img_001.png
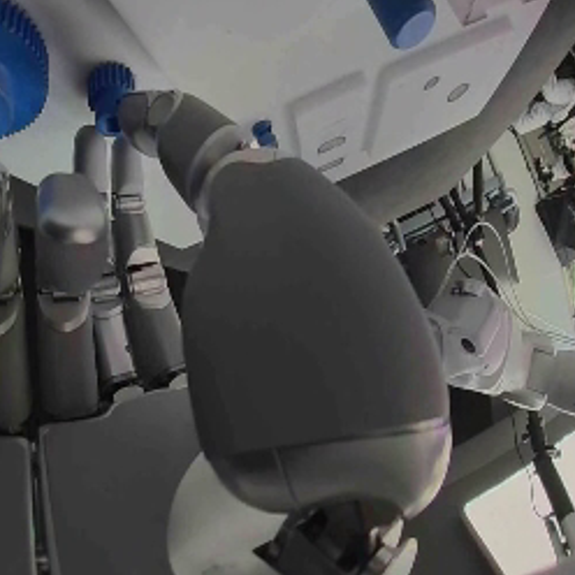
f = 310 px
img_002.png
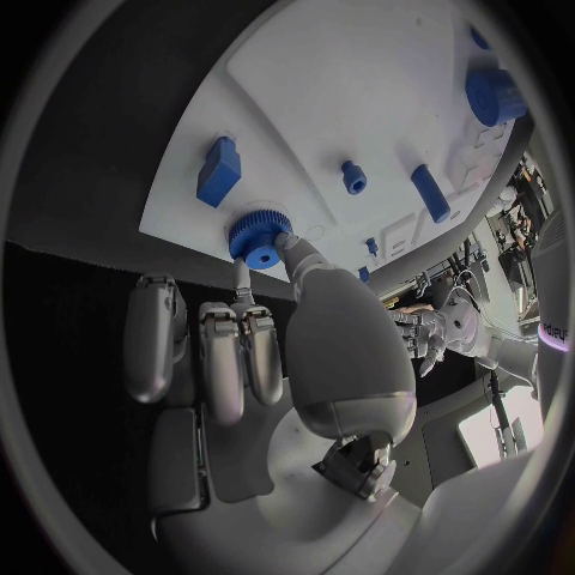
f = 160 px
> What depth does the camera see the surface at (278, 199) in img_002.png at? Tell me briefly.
11.6 cm or so.
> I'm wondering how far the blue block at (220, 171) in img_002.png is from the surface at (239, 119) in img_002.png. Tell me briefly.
roughly 2.8 cm
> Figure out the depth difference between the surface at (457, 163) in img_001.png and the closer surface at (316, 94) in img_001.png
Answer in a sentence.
The surface at (457, 163) in img_001.png is farther by 33.5 cm.
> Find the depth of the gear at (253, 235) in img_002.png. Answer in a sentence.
I'd say 12.4 cm.
